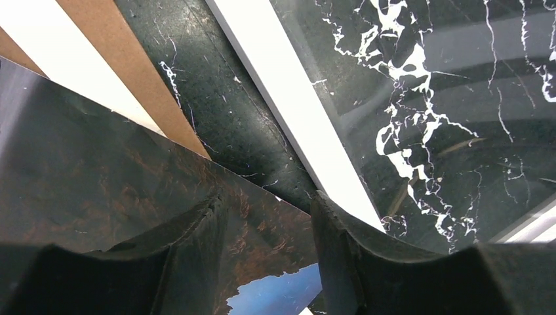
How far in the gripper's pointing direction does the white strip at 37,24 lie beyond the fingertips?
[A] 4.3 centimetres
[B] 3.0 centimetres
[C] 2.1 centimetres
A
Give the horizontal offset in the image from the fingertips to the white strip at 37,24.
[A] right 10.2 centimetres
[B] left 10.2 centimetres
B
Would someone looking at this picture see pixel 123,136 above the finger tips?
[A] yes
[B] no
A
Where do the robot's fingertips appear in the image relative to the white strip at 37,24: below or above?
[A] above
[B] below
B
